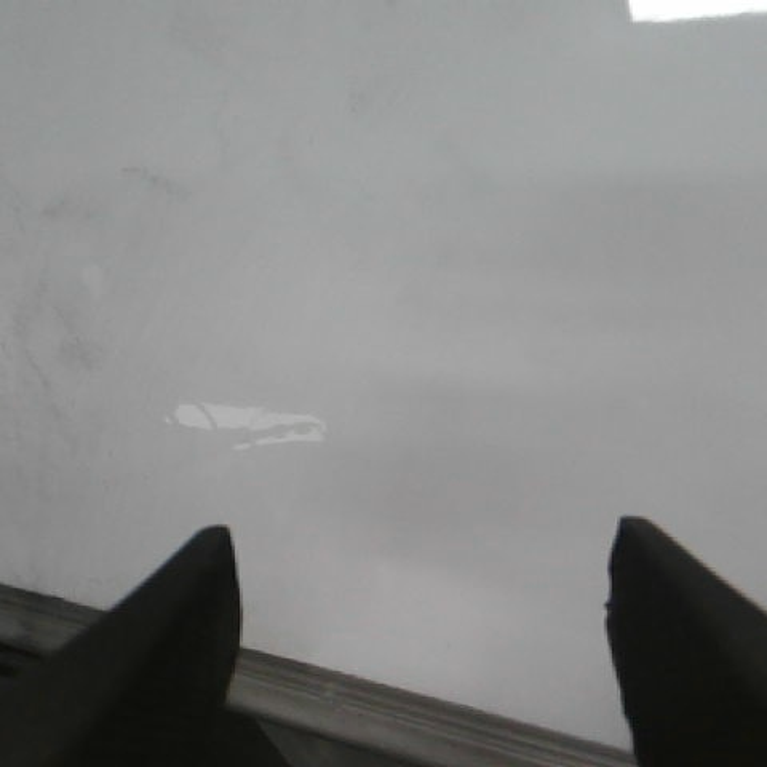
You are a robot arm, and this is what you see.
[request] How far does the hand need to go straight ahead to be even with the bare board at pixel x=470, y=240 in metres? A rough figure will do.
[reply] approximately 0.13 m
[request] Horizontal alignment with the bare board at pixel x=470, y=240 requires moving which way, left or right?
[reply] right
[request] In the image seen by the wrist camera, must the arm shift upward or downward to aim at the bare board at pixel x=470, y=240?
[reply] up
